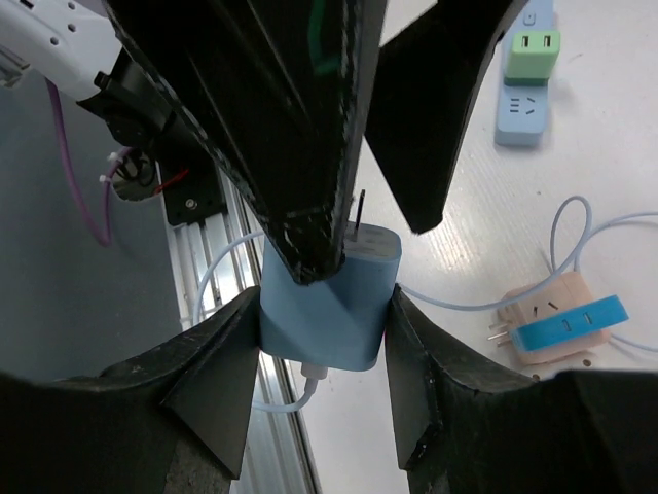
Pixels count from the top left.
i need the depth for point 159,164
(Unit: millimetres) Roughly 476 mm.
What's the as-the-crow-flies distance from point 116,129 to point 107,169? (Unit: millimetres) Roughly 153 mm in a straight line.
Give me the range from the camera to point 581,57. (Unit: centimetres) 41.8 cm from the camera.
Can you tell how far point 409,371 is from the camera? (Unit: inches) Somewhere near 3.6 in.
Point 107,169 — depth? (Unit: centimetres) Roughly 51.6 cm.
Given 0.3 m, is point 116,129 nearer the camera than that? no
